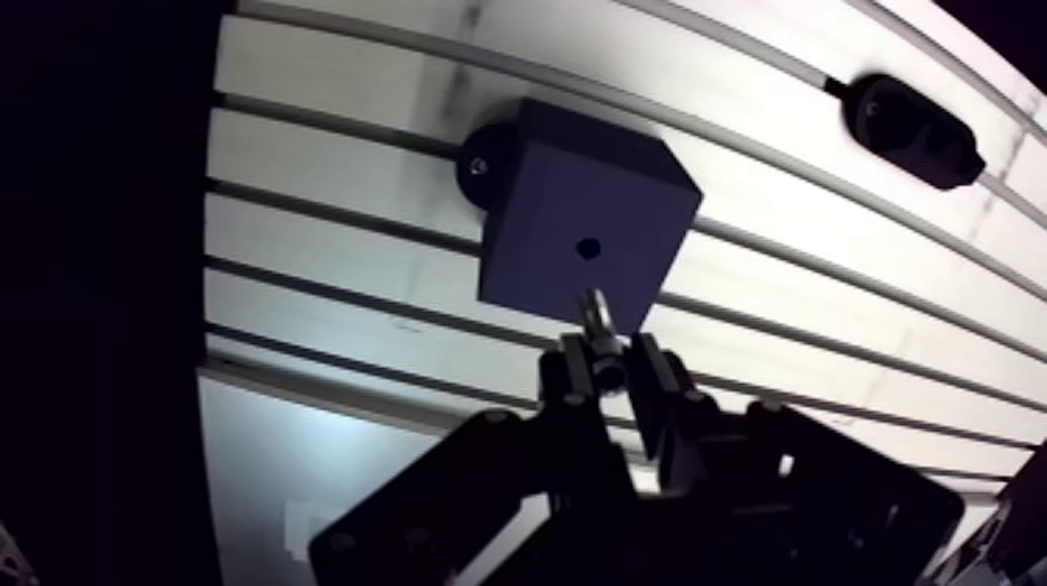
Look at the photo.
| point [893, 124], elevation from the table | 2 centimetres |
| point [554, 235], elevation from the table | 7 centimetres |
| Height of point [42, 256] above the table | 0 centimetres |
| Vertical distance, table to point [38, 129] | 0 centimetres |
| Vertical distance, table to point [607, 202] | 7 centimetres |
